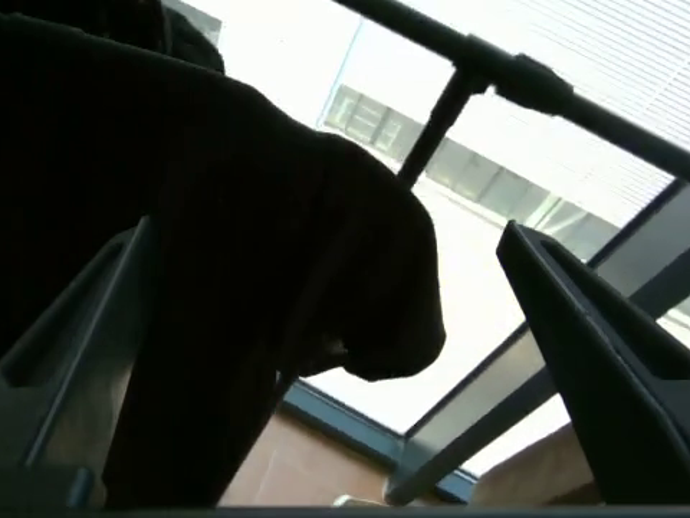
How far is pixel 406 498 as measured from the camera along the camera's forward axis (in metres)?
1.331

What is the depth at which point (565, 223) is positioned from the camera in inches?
38.72

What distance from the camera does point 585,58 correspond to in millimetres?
796

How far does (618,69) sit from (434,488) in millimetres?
1109

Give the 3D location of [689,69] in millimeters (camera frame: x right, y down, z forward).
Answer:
(534, -295, 774)

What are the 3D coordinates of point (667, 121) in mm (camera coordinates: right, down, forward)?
(532, -228, 818)

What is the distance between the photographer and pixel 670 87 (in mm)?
791

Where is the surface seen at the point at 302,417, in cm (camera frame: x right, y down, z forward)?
(-13.8, 51.5, 150.2)

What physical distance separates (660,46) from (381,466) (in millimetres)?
1304

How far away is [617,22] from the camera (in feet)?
2.492

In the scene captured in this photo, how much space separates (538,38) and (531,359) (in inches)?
24.94

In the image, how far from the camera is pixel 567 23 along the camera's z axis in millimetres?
775

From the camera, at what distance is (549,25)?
0.782 meters

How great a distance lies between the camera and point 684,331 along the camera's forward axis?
924 mm

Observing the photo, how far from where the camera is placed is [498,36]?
31.70 inches
